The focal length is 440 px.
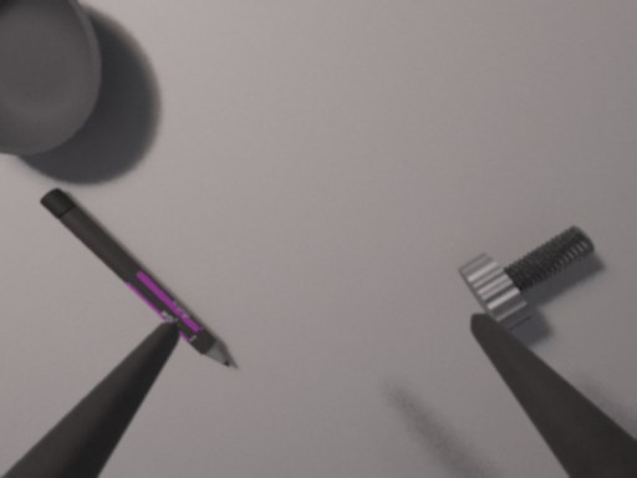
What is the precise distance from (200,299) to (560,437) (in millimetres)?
190

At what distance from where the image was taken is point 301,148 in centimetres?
21.4

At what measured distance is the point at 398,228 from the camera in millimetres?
226

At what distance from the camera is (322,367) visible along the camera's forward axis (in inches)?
9.77

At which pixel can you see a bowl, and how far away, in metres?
[45, 74], 0.198 metres

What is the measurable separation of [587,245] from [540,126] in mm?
61

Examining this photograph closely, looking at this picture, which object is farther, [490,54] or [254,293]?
[254,293]

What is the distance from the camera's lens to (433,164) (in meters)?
0.217

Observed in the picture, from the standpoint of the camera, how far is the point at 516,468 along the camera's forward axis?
0.889ft

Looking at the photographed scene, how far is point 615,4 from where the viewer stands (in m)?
0.199

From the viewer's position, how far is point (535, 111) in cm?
21.1

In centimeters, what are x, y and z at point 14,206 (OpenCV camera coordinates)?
(-15.3, -1.7, 21.9)

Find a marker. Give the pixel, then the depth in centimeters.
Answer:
[131, 273], 21.9 centimeters

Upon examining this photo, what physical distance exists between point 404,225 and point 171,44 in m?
0.142

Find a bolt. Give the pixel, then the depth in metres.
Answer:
(523, 275), 0.208 metres

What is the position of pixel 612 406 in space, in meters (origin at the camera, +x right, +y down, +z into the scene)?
(0.175, 0.100, 0.259)

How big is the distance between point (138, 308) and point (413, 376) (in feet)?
0.520

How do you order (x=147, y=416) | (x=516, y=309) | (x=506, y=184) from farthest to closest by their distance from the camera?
(x=147, y=416), (x=506, y=184), (x=516, y=309)

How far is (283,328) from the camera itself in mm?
241

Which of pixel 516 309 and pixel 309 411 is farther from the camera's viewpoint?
pixel 309 411
